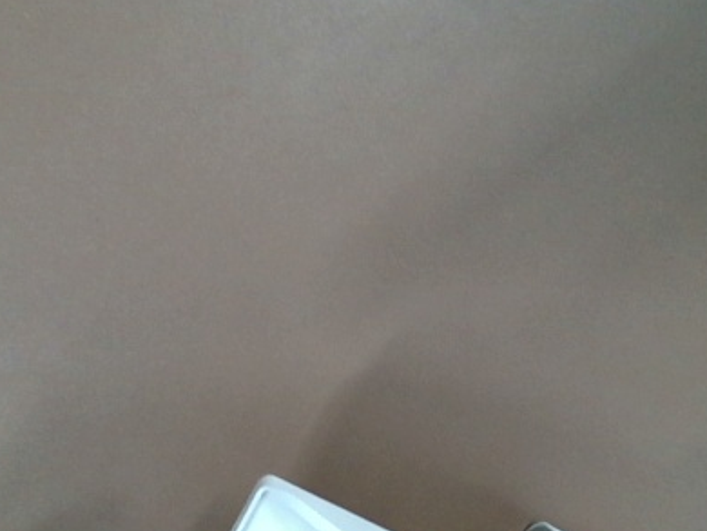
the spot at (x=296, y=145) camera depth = 31.9 centimetres
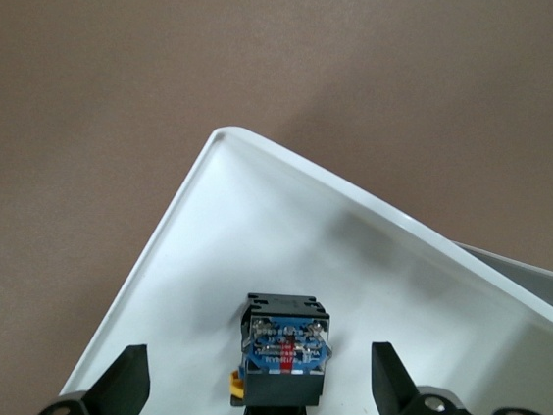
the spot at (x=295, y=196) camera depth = 17.3 centimetres
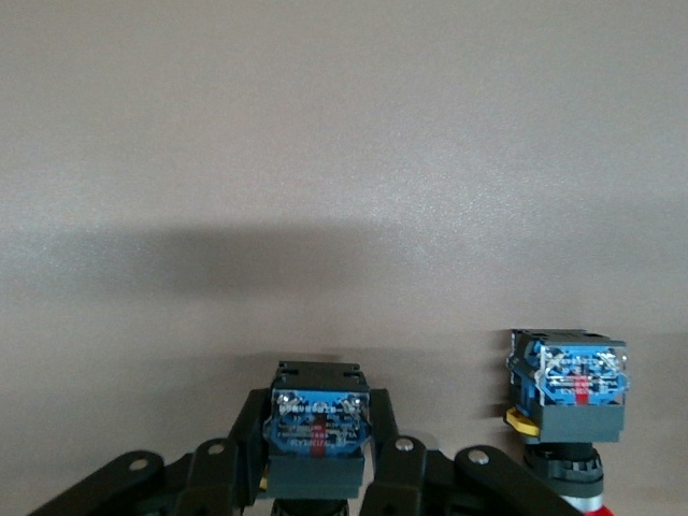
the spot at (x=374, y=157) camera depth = 17.7 centimetres
